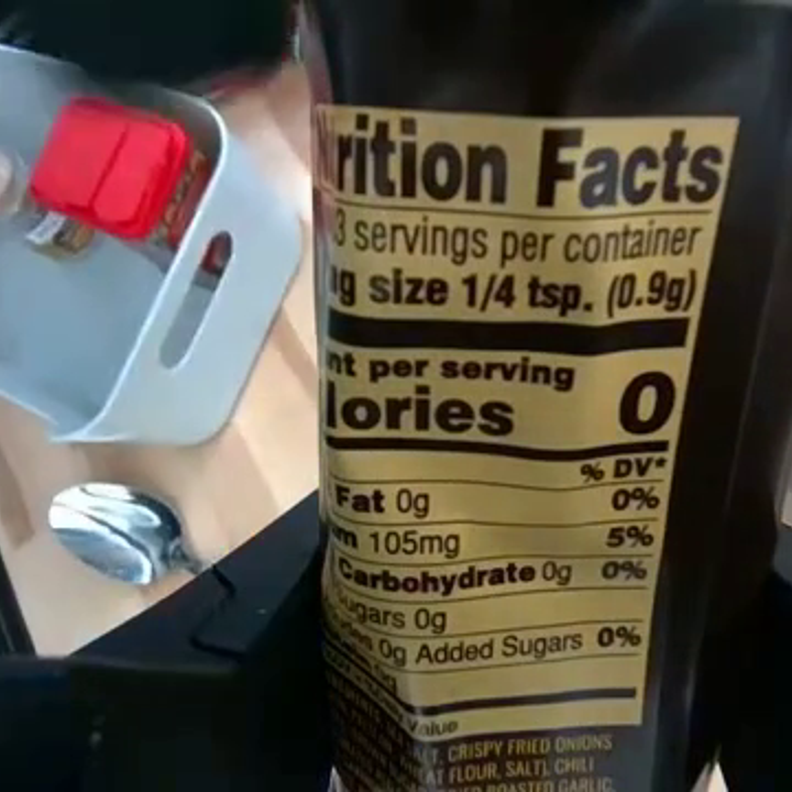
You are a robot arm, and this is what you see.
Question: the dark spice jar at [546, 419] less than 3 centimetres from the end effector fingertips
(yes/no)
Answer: No

